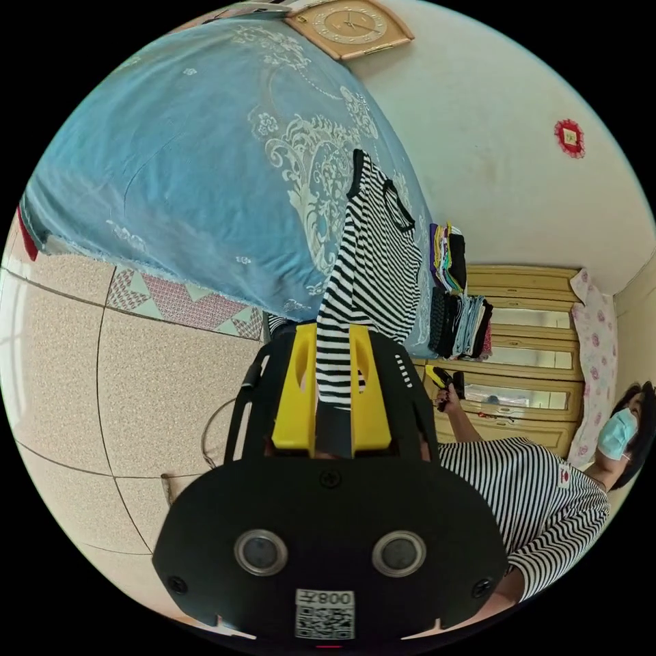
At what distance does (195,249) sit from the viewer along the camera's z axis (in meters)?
0.180

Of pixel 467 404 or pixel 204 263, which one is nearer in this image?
pixel 204 263

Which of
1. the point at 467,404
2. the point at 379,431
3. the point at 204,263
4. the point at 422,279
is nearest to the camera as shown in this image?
the point at 379,431

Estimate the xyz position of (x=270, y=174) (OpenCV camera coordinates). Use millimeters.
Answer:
(-71, -184, 171)

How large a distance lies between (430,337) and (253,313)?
33.85 inches

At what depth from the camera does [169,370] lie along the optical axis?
44.9cm

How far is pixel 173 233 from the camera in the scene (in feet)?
0.463

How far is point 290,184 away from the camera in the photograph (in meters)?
0.196

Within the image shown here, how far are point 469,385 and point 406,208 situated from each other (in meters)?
1.392

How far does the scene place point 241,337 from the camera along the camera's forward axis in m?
0.642

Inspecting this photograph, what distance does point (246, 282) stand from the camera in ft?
0.931

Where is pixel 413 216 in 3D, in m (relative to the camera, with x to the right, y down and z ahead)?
(0.341, -0.482, 0.670)

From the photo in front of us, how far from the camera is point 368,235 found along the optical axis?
365mm

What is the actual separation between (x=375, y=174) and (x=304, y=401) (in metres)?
0.529

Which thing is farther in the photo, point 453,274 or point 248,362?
point 453,274

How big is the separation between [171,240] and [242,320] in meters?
0.514

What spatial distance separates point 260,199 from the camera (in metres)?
0.169

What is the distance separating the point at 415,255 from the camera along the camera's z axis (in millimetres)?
618

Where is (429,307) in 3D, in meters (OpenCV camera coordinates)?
(0.509, -0.133, 0.912)

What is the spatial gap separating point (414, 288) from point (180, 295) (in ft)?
2.461

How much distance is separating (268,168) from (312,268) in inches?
5.63

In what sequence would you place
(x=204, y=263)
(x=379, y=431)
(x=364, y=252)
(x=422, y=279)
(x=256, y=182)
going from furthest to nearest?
(x=422, y=279) → (x=364, y=252) → (x=204, y=263) → (x=256, y=182) → (x=379, y=431)

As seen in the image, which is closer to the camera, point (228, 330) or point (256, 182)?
point (256, 182)
